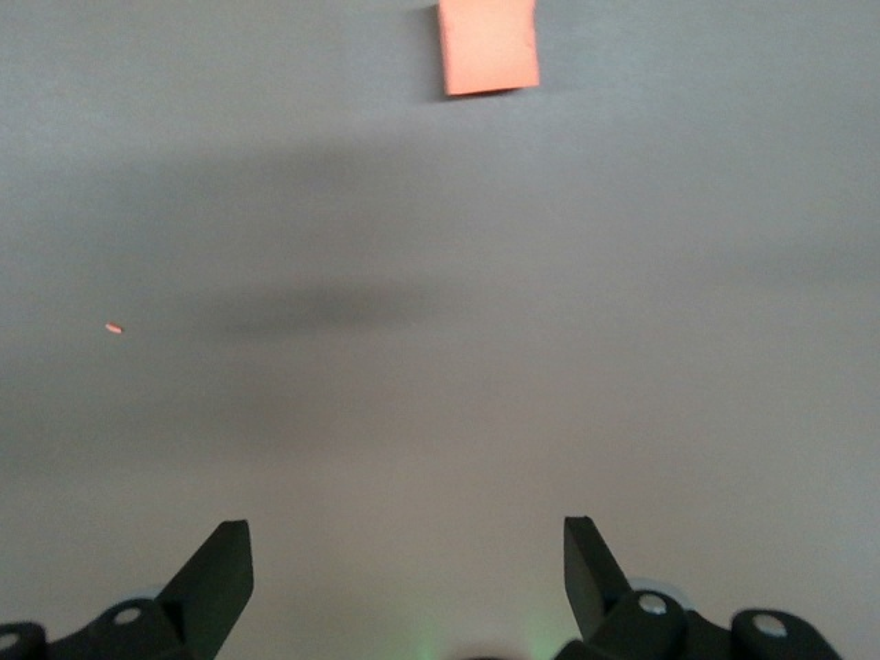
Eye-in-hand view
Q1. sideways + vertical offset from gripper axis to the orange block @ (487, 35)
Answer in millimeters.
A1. Shift 42 mm right and 232 mm up.

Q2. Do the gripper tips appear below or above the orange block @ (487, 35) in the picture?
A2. The gripper tips appear below the orange block @ (487, 35) in the picture.

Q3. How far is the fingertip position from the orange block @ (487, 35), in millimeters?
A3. Something like 315 mm.

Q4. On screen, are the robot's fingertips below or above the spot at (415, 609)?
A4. The robot's fingertips appear above the spot at (415, 609) in the picture.

